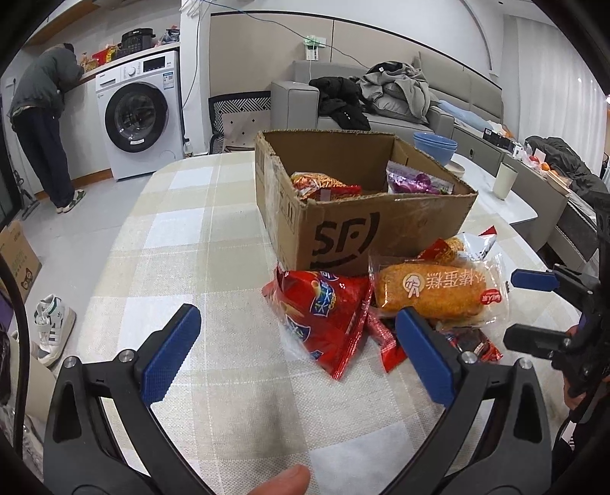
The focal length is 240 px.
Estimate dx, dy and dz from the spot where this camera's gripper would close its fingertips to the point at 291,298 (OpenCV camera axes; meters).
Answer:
(-0.005, 0.011, 0.053)

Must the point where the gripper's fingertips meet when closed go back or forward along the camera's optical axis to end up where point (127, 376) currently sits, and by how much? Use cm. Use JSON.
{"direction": "back", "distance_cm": 7.9}

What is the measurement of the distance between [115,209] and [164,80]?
3.729ft

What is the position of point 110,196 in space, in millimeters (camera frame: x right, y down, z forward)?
(-1711, -402, 1602)

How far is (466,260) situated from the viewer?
0.193 m

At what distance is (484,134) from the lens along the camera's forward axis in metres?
1.226

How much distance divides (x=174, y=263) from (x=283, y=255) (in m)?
0.163

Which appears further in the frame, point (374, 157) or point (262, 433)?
point (374, 157)

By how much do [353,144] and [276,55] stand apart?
2.473 meters

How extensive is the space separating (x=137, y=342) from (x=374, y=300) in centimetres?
27.0

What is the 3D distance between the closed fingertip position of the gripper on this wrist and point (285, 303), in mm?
60

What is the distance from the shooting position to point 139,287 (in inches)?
10.37

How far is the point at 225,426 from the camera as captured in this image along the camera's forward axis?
0.155 m

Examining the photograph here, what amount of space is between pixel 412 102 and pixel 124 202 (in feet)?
9.238

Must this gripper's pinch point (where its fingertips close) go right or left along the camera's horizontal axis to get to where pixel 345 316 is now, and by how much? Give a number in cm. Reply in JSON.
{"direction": "right", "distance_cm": 4.4}

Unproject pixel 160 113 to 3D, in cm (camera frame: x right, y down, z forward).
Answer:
(-115.0, -106.4, 150.2)

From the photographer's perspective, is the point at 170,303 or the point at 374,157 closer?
the point at 170,303

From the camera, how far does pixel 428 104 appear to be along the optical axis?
183.9 cm

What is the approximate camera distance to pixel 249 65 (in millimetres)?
1981

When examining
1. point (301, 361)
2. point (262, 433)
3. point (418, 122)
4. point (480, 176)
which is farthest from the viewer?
point (418, 122)

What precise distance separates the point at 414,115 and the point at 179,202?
2.407 metres

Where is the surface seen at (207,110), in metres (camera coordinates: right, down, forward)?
(-0.916, -1.308, 1.975)

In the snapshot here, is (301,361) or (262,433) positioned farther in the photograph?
(301,361)

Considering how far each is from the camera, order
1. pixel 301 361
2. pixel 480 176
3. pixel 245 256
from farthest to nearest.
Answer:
pixel 480 176, pixel 245 256, pixel 301 361

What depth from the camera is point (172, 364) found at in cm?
7.5

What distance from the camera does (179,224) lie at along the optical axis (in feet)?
1.205

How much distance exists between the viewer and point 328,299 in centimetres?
19.3
